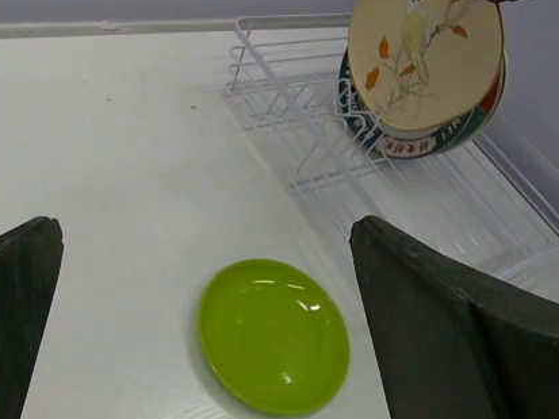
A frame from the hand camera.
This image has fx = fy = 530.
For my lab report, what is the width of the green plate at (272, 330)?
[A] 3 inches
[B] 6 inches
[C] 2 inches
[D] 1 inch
[B] 6 inches
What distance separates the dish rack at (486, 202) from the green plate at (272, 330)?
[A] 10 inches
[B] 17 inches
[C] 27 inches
[B] 17 inches
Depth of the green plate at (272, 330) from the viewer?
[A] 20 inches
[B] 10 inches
[A] 20 inches
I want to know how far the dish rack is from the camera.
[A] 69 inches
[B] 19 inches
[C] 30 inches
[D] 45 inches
[C] 30 inches
